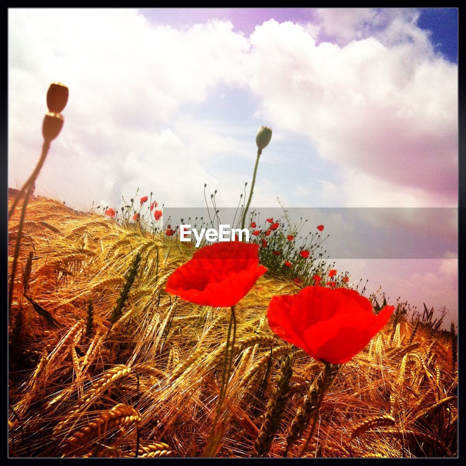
> Would the poppy seed pod @ (56,97) go between two walls 3 centimetres apart?
Yep.
> wondering how long the red poppy flower @ (326,321) is
Reply in plain English.
close to 6.6 centimetres
